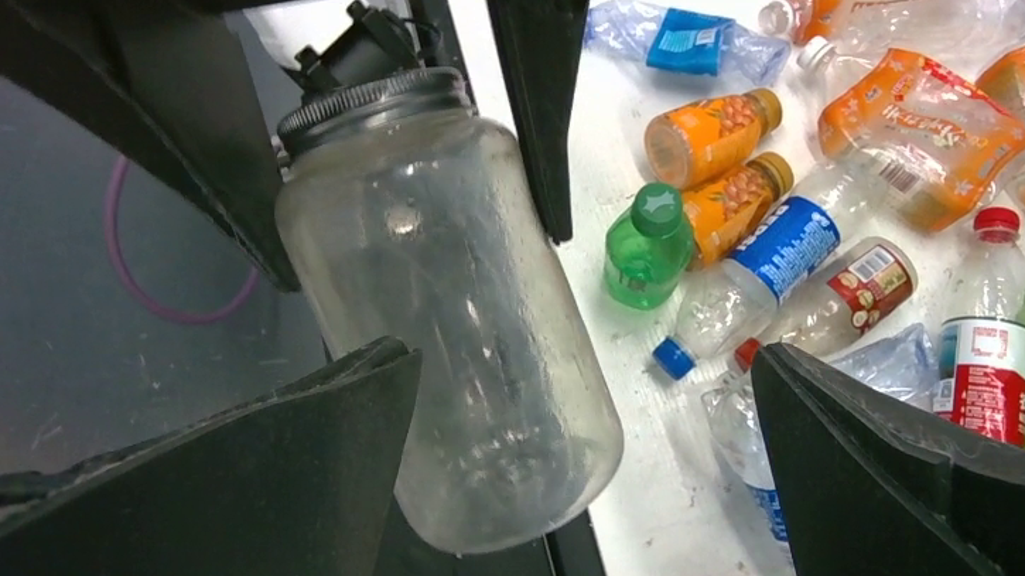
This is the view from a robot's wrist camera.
(1) Suppose I flip the picture like a mirror. Where does the blue cap at <672, 358> land relative to the jar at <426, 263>: left or right?
Solution: left
(2) When the blue cap at <672, 358> and the jar are slid together sideways, which edge of the blue cap at <672, 358> makes contact, right or left?
Solution: left
(3) A list sorted from nearest to farthest from the camera puts the blue cap at <672, 358> before the jar. Is that order correct or wrong?
Solution: wrong
(4) Would the blue cap at <672, 358> have a smaller row number than the jar in an image array where row 0 is the top?
Solution: no
(5) Making a collage where they overlap and the real depth order is kept, which of the blue-labelled bottle at <738, 292> or the jar goes in front?
Solution: the jar
